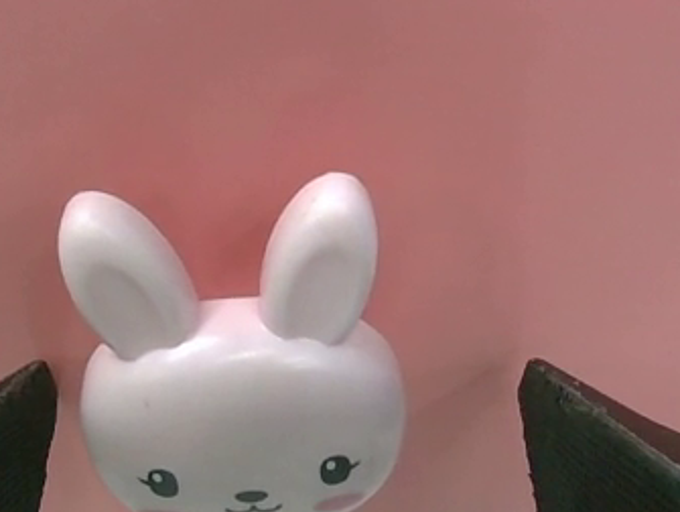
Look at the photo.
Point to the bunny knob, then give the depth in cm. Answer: (240,403), 12.3cm
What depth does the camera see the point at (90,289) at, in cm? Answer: I'd say 11.1cm.
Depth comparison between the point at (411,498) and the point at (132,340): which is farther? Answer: The point at (411,498) sits farther back.
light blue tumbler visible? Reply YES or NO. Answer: NO
